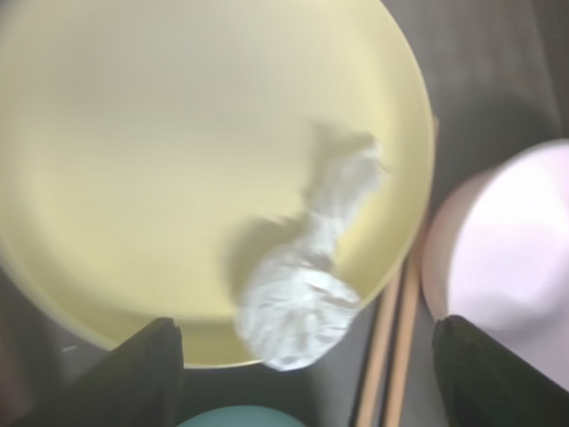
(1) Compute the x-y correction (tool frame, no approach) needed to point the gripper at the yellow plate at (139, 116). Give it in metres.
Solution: 0.072 metres to the left, 0.014 metres up
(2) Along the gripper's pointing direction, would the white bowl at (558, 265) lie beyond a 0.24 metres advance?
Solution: nope
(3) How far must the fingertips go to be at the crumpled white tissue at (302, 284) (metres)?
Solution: 0.084 metres
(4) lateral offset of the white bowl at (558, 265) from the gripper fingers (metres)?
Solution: 0.139 metres to the right
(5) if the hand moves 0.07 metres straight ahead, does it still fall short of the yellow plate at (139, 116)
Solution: yep
